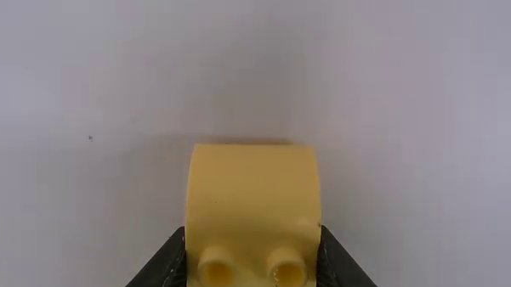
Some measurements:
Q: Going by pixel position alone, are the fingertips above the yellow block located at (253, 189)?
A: no
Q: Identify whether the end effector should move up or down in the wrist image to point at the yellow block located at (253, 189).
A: up
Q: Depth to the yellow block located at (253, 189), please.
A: 8.1 cm
